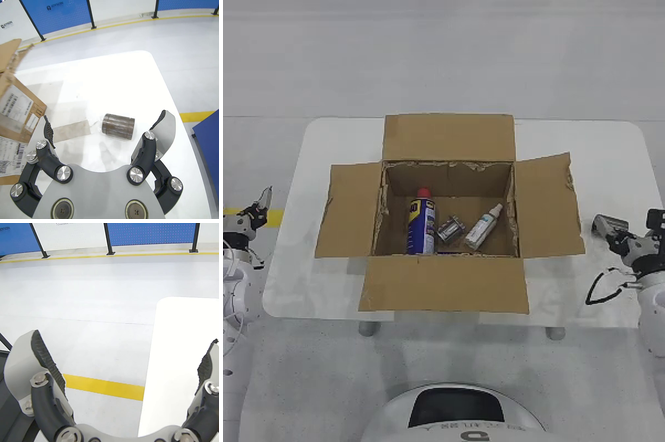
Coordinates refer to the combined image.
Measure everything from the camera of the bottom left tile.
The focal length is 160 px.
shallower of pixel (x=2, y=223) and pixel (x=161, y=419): pixel (x=161, y=419)
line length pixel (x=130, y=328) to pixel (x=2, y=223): 11.4 feet
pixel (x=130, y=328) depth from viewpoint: 4.6 feet
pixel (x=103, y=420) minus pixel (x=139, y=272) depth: -4.0 feet
